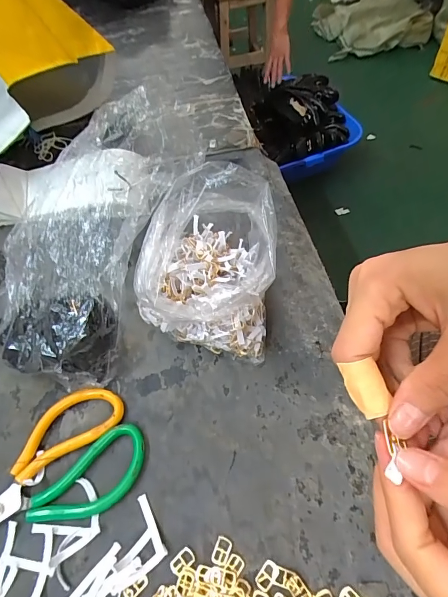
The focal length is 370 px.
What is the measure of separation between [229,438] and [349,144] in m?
1.31

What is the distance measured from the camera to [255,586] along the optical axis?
0.872 feet

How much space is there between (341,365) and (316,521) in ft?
0.60

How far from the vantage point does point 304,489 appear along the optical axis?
299 mm

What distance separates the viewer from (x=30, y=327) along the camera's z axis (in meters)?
0.34

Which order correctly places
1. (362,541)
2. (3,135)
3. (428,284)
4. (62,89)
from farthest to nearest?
(62,89) > (3,135) > (362,541) > (428,284)

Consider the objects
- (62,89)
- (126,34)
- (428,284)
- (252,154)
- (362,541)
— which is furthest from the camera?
(126,34)

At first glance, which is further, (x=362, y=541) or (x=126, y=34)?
(x=126, y=34)

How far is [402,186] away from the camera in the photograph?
1.51 meters

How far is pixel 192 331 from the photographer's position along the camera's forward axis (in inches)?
13.72

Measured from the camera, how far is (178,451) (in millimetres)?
322

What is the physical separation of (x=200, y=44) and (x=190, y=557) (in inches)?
31.17

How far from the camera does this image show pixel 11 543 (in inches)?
11.44

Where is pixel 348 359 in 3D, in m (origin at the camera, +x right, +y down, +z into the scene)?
(0.057, 0.028, 0.169)

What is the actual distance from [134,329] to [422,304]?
0.29 m

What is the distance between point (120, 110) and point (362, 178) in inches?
52.67

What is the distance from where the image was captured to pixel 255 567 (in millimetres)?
273

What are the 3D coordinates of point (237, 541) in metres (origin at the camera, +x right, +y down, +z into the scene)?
(0.010, 0.187, 0.283)

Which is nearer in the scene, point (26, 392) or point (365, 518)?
point (365, 518)

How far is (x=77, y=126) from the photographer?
581mm

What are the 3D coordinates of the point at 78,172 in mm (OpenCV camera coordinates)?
(-172, -150, 437)

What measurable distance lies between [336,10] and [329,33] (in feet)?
0.71

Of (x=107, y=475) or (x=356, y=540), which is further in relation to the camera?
(x=107, y=475)
